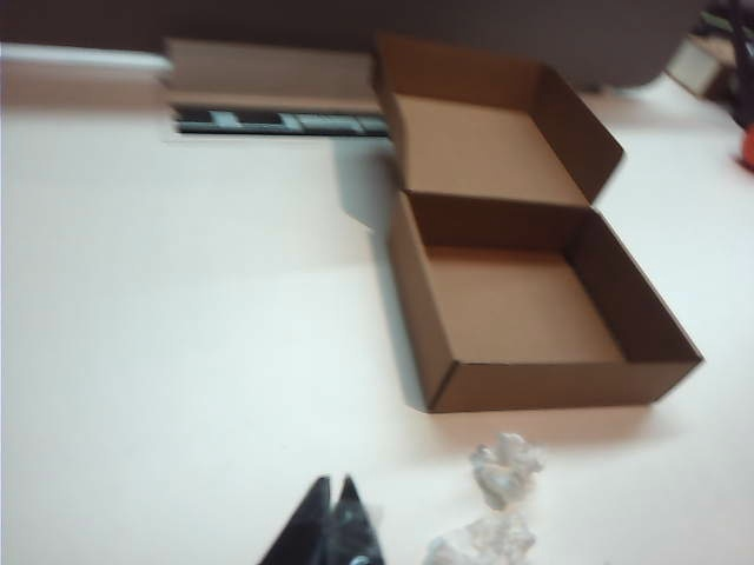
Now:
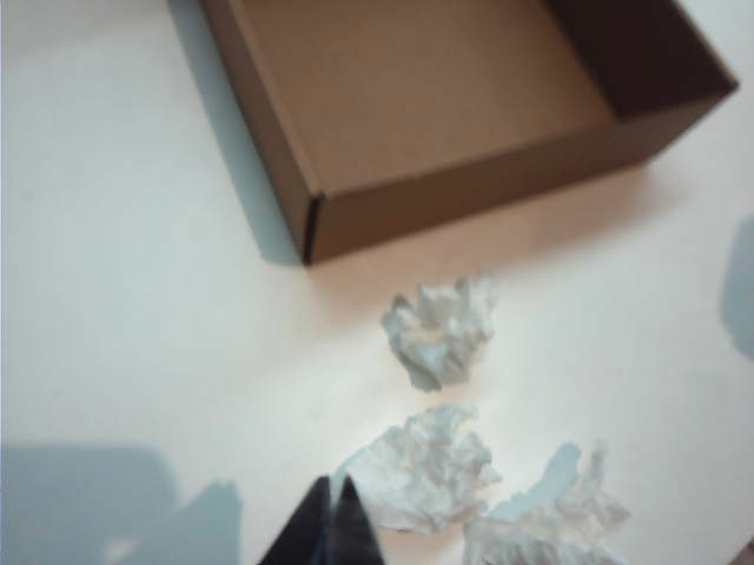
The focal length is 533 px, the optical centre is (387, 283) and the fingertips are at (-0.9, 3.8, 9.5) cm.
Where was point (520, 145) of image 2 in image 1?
[568, 362]
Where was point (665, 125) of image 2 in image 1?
[658, 375]
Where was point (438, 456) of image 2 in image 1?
[501, 537]
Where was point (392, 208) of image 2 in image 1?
[491, 383]
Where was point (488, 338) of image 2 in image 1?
[541, 468]
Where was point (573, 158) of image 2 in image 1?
[598, 381]
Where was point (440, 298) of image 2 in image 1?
[512, 438]
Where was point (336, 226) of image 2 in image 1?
[460, 384]
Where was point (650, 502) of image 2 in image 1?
out of view
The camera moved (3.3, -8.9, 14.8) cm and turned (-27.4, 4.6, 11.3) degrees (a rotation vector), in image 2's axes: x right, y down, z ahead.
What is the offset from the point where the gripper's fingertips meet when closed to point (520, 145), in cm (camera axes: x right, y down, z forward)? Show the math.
Same point in image 1: (568, 362)
Lens distortion: small
Without the rotation = (568, 362) rotated by (27.4, -4.6, -11.3) degrees = (517, 67)
Disparity in y = 67 - 145 = -78 px
Pixels from centre = 67 - 283 = -216 px
Depth = (focal length * move down - pixels from centre * move ahead) / disparity = (533 * (-8.9) - (-216) * 14.8) / (-78) = (-4743.7 - (-3196.8)) / (-78) = -1546.9 / (-78) = 19.8 cm
Right of the camera = (x - centre x) * depth / focal length = (520 - 387) * 19.8 / 533 = 4.9 cm
Down from the camera = (y - centre y) * depth / focal length = (145 - 283) * 19.8 / 533 = -5.1 cm
From the fingertips = (right, down, depth) - fingertips = (4.9, -5.1, 19.8) - (-0.9, 3.8, 9.5) = (5.8, -8.9, 10.3) cm
If I closed now, would that point be between the fingertips? no
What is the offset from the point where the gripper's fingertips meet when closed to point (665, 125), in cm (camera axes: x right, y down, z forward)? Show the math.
Same point in image 1: (658, 375)
Lens distortion: small
Without the rotation = (658, 375) rotated by (27.4, -4.6, -11.3) degrees = (606, 63)
Disparity in y = 63 - 125 = -62 px
Pixels from centre = 63 - 283 = -220 px
Depth = (focal length * move down - pixels from centre * move ahead) / disparity = (533 * (-8.9) - (-220) * 14.8) / (-62) = (-4743.7 - (-3256)) / (-62) = -1487.7 / (-62) = 24.0 cm
Right of the camera = (x - centre x) * depth / focal length = (665 - 387) * 24.0 / 533 = 12.5 cm
Down from the camera = (y - centre y) * depth / focal length = (125 - 283) * 24.0 / 533 = -7.1 cm
From the fingertips = (right, down, depth) - fingertips = (12.5, -7.1, 24.0) - (-0.9, 3.8, 9.5) = (13.4, -10.9, 14.5) cm
If I closed now, would that point be between the fingertips? no
